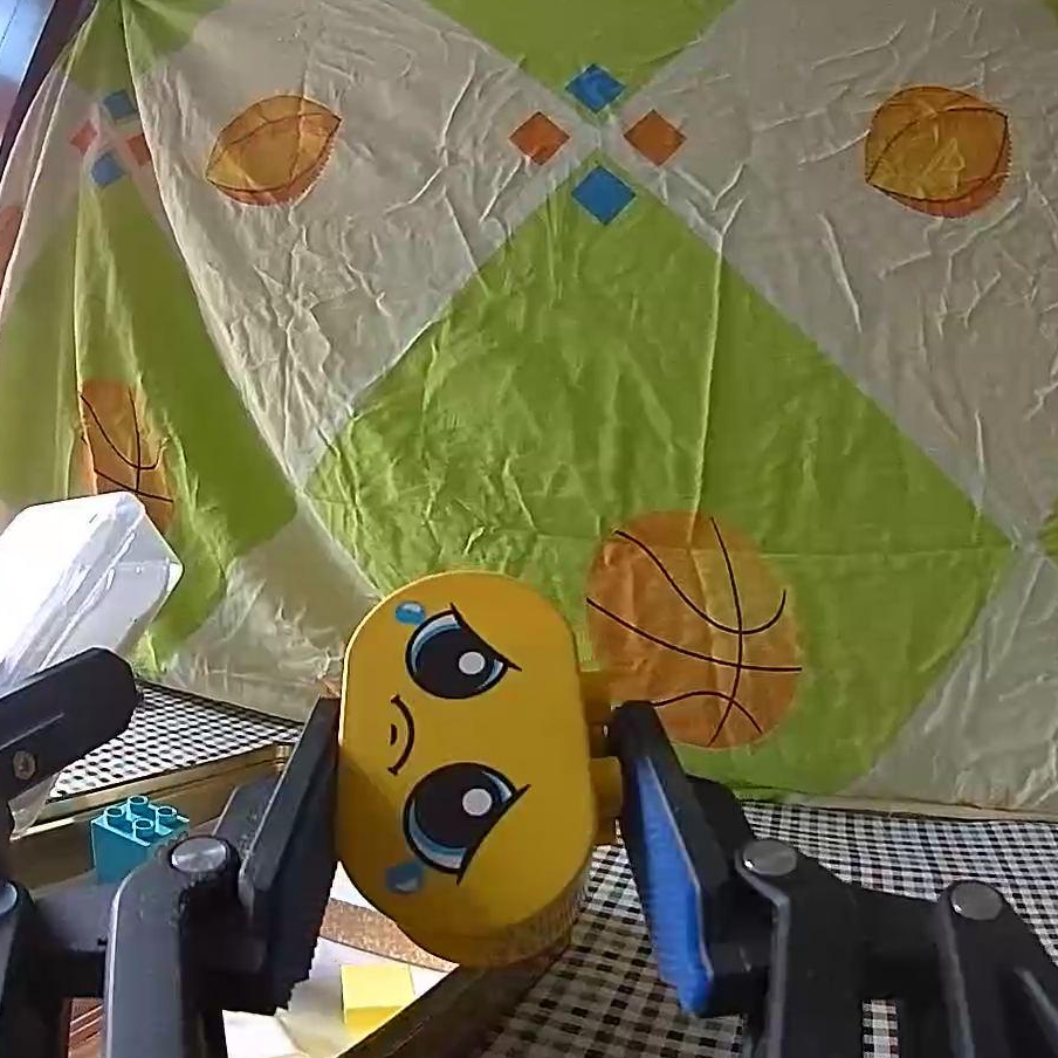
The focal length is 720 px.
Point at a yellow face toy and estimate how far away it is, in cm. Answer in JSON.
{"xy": [473, 806], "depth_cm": 9.6}
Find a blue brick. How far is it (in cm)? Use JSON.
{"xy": [122, 838], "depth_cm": 24.1}
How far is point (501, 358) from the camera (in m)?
0.50
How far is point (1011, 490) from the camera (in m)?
0.40
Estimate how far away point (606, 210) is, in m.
0.48
